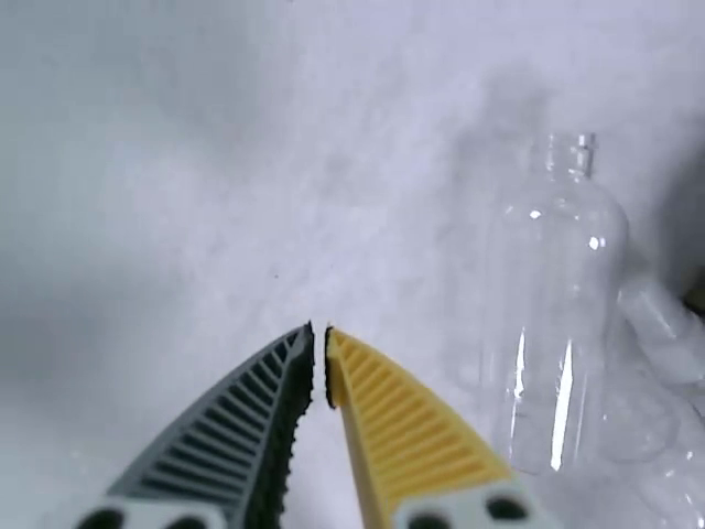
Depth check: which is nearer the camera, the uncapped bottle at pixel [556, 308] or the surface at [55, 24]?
The surface at [55, 24].
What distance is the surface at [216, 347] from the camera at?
Roughly 0.186 m.
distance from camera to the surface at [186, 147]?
Roughly 0.164 m.
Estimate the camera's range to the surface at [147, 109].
Roughly 0.160 m.
